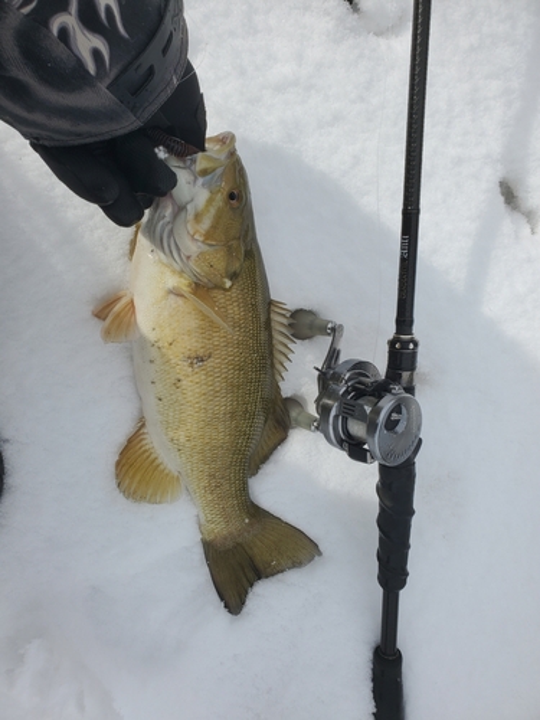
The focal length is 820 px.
**Question:** Verify: width of the fish > 70mm?
**Answer:** yes

**Question:** For a 50mm opening, is the rod grip located at (395,522) narrow enough?
**Answer:** yes

**Question:** What's the physical length of the rod grip located at (395,522), in millimetres?
**Answer:** 133mm

**Question:** How far from the camera would you say the black glove is, in millimetres?
**Answer:** 584mm

**Question:** What is the maximum extent of the baitcasting reel, in millimetres?
**Answer:** 149mm

**Question:** Give the true size of the fish along its longest axis. In millimetres, please.
**Answer:** 387mm

